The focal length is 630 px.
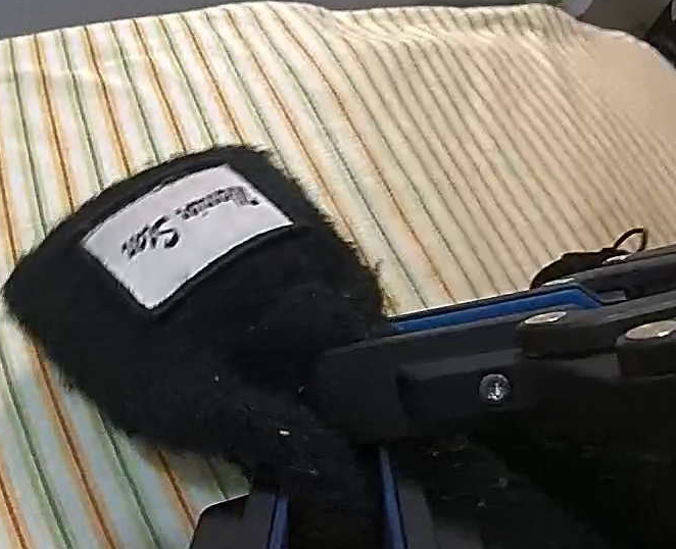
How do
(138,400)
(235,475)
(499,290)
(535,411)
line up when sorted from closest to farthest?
1. (535,411)
2. (138,400)
3. (235,475)
4. (499,290)

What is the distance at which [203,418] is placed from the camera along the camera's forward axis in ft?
0.35

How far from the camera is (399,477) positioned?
10.0cm

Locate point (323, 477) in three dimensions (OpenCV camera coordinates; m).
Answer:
(-0.002, 0.034, 0.101)

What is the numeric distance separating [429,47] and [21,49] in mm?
160

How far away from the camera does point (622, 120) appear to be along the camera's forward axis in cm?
27.7

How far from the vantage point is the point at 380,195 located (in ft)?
0.65

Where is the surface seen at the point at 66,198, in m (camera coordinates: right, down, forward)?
(-0.075, -0.021, 0.163)

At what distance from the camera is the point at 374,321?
121mm

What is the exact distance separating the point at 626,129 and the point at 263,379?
238 millimetres

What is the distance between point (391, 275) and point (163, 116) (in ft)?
0.28

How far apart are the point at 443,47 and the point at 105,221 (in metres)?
0.18

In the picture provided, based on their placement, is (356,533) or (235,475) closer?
(356,533)

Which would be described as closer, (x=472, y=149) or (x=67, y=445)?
(x=67, y=445)

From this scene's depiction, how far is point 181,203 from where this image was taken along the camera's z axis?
5.08 inches

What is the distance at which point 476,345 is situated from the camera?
0.09 m

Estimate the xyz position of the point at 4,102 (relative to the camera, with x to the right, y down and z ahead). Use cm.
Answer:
(-10.4, -5.4, 17.2)

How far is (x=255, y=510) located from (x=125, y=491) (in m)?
0.05

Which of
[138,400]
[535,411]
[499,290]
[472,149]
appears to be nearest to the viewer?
[535,411]

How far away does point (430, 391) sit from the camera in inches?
3.74

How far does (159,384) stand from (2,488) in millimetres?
50

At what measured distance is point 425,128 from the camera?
222 mm

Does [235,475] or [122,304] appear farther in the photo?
[235,475]
